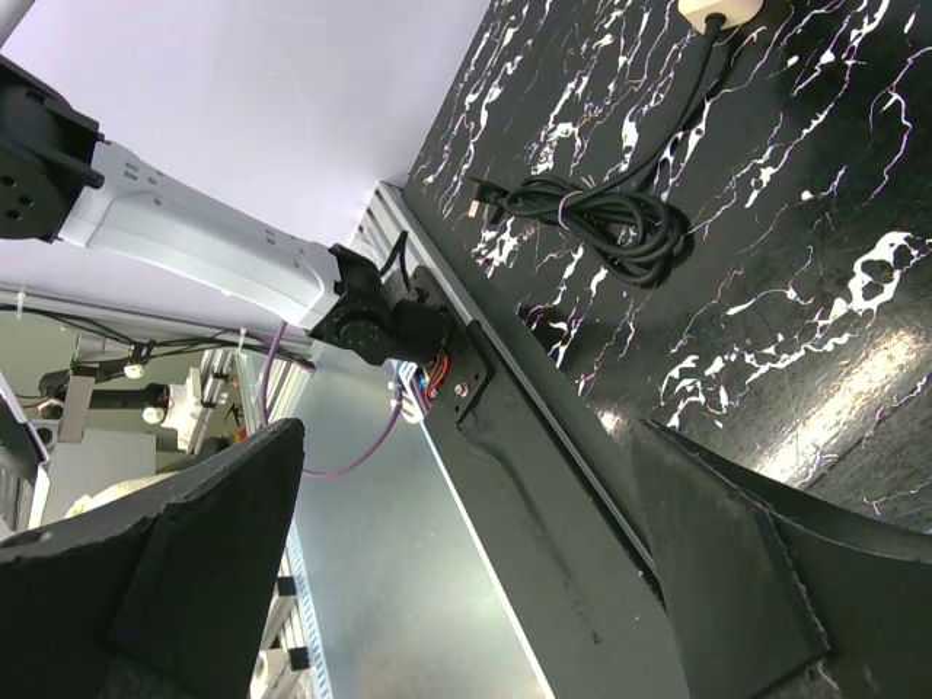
Estimate how far the plug near (487, 195) sits to the left or right of the gripper tips. Answer: 18 millimetres right
Suppose you drive the end effector forward by 160 millimetres. Would you still come up short of the plug near (487, 195)? (Y/N) Answer: Y
